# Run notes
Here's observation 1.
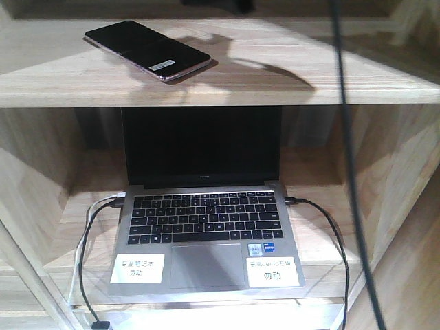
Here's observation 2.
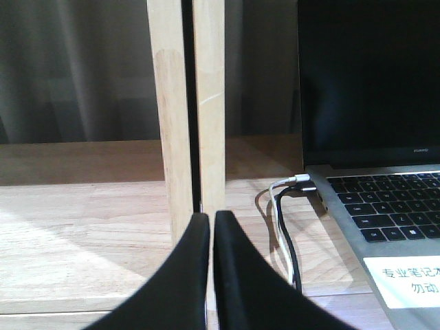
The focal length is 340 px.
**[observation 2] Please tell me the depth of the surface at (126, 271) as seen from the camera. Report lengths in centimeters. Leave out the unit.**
30.9

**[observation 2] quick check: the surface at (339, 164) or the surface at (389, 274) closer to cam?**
surface at (389, 274)

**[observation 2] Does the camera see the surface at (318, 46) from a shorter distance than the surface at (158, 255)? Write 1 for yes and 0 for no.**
0

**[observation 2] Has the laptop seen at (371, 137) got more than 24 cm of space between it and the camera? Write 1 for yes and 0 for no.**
1

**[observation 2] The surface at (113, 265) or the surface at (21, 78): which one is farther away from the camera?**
surface at (21, 78)

